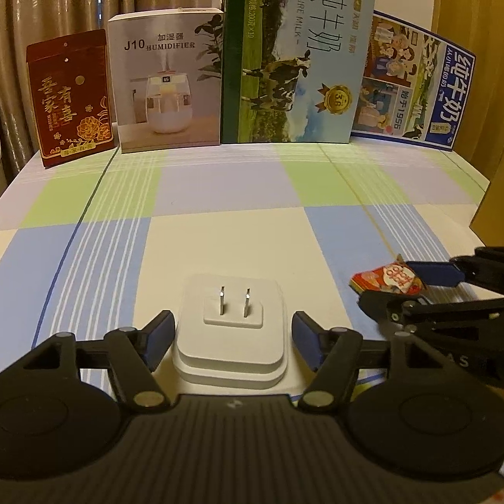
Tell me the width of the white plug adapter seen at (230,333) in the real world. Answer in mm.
56 millimeters
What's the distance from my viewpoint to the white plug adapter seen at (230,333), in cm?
14.0 centimeters
